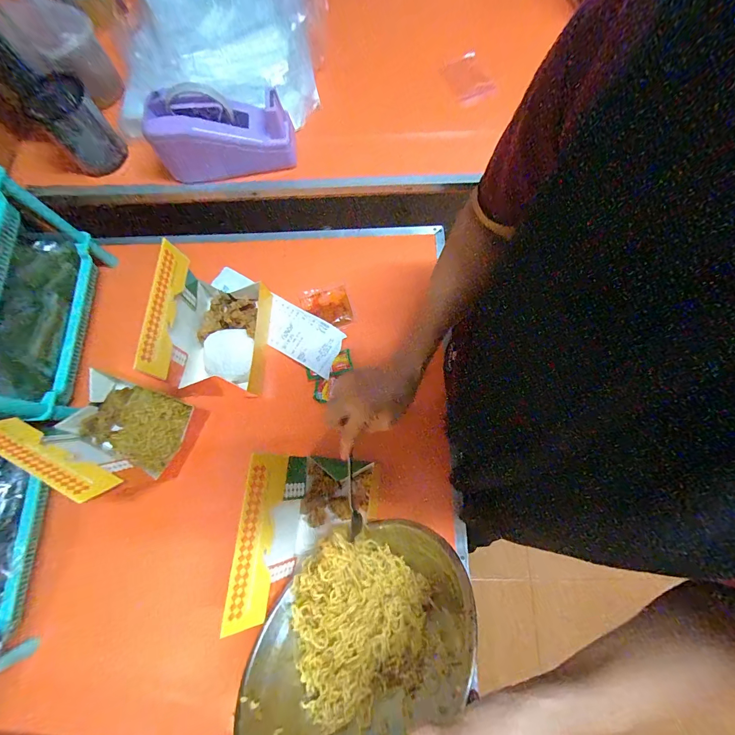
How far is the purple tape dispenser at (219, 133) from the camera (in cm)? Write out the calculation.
Edges: (144, 136), (292, 122)
True size ~ 21.7 cm
Size in the image = sqrt((292 - 144)**2 + (136 - 122)**2) = 149 px
Focal length ~ 350 px
Depth = focal length * true size / size in the image = 350 * 21.7 / 149 = 51.0 cm
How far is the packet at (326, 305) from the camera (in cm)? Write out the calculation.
Edges: (299, 305), (351, 305)
True size ~ 8.8 cm
Size in the image = 351 - 299 = 52 px
Depth = focal length * true size / size in the image = 350 * 8.8 / 52 = 59.2 cm
